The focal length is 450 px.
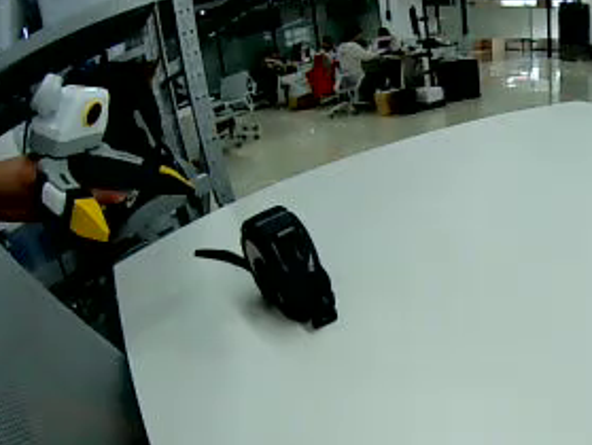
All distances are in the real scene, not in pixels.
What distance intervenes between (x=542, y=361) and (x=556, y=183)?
0.35m

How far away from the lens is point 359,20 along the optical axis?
6174 millimetres

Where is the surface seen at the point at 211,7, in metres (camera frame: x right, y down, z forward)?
(-1.463, -3.125, 5.968)

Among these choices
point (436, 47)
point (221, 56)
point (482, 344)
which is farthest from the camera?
point (221, 56)

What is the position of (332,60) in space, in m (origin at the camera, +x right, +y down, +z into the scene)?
(0.293, -1.966, 5.234)

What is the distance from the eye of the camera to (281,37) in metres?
6.21

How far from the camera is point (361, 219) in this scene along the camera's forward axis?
53.9cm

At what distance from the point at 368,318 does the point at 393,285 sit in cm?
5.1

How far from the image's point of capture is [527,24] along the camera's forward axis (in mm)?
5493

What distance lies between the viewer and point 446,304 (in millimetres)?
339

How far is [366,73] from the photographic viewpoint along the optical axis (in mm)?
4731

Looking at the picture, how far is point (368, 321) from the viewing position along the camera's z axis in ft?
1.15

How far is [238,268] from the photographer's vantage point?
51.0 cm

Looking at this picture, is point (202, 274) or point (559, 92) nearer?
point (202, 274)

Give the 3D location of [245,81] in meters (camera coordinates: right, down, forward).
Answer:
(-0.680, -1.633, 5.067)

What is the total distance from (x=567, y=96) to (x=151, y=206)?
419.9cm

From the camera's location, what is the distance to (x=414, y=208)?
0.53m

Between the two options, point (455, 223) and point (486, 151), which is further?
point (486, 151)

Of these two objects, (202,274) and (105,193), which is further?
(202,274)

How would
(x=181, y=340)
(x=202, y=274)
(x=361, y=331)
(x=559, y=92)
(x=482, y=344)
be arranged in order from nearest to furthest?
(x=482, y=344) → (x=361, y=331) → (x=181, y=340) → (x=202, y=274) → (x=559, y=92)

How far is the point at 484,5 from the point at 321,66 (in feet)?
8.45

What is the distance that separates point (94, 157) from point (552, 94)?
4.60 m

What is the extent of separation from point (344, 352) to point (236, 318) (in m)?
0.13
